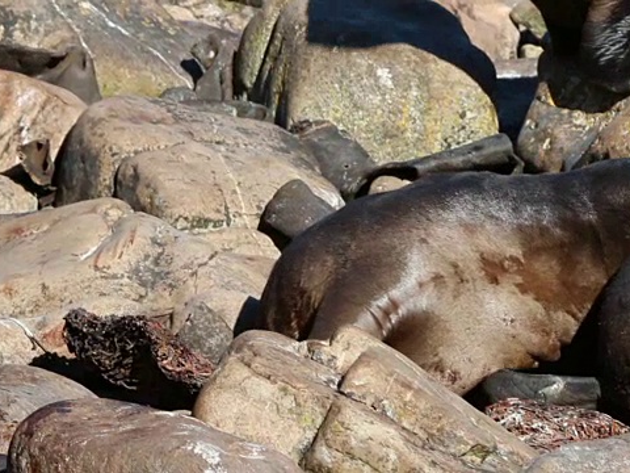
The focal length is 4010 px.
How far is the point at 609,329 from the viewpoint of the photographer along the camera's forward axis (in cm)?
1455

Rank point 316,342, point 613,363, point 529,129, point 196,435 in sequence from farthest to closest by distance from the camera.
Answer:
1. point 529,129
2. point 613,363
3. point 316,342
4. point 196,435

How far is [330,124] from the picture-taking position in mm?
25125

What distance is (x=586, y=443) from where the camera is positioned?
36.0ft

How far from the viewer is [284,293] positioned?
15.6m

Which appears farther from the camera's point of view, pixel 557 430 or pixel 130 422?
pixel 557 430

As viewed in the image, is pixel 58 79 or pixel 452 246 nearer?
pixel 452 246

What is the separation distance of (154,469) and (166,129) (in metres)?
12.7

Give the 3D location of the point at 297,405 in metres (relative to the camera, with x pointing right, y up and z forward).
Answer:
(-0.05, -0.47, 11.15)

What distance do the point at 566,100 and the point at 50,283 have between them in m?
7.20

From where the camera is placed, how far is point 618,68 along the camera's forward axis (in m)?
23.4

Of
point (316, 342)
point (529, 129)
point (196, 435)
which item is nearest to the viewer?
point (196, 435)

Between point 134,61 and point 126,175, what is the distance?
7350 mm

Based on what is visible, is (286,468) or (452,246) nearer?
(286,468)

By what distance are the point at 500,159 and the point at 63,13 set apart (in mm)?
6369

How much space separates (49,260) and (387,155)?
7.96m

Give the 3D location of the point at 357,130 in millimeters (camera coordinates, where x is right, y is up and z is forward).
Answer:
(274, 680, 25811)

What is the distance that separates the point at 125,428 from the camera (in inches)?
409

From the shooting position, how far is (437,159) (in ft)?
76.1

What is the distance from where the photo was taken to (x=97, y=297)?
17165 millimetres

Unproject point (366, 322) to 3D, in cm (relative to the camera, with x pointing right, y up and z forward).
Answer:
(19, -32, 1491)

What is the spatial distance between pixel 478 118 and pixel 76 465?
51.4 ft

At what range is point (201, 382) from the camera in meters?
14.2
